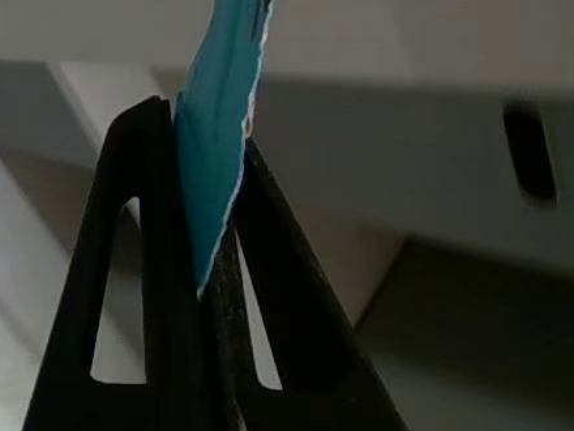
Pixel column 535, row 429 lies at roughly 32.2 inches from the camera.
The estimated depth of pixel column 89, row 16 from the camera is 17.9 inches.
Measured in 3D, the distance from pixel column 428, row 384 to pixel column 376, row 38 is 22.1 inches.
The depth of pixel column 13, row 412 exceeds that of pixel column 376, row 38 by 28.8 inches.
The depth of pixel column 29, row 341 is 42.5 inches.
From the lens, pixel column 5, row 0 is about 19.0 inches away.
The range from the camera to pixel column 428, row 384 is 34.3 inches.
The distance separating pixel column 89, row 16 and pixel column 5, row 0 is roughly 2.6 inches.
